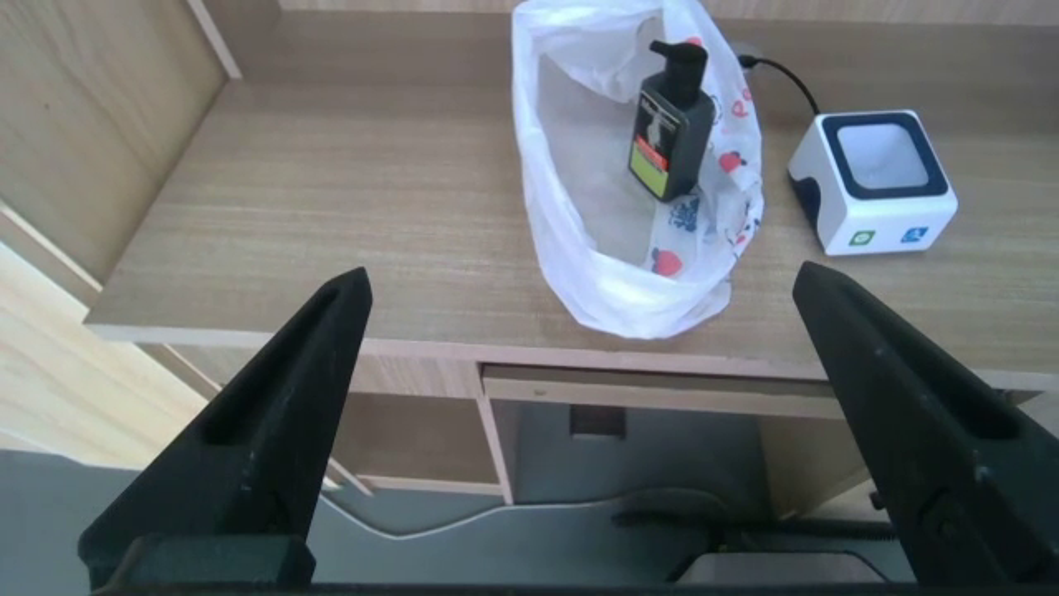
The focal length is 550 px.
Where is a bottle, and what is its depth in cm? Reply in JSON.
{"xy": [674, 110], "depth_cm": 41.9}
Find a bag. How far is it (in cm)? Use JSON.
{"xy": [622, 292], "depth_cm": 34.9}
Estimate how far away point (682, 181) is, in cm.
47.4
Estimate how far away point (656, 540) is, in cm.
99.0
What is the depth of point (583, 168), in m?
0.516
